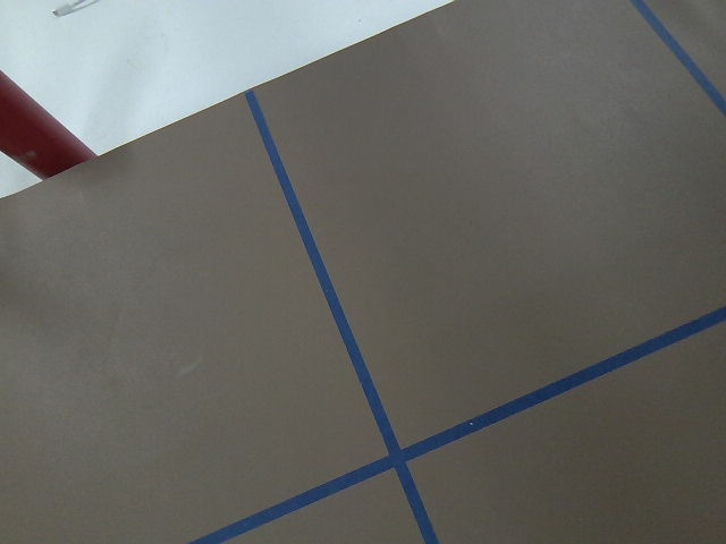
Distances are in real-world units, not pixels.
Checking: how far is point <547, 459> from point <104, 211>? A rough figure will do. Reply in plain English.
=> Around 48 cm, point to point.
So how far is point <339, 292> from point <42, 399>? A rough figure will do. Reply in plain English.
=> It's about 29 cm.
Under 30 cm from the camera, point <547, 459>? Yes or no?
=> no
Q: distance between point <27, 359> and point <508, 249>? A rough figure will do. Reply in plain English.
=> approx 46 cm
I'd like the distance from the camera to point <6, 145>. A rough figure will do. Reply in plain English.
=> I'd estimate 53 cm.
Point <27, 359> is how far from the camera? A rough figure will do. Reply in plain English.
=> Estimated at 50 cm.
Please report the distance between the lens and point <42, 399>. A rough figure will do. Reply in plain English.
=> I'd estimate 48 cm.
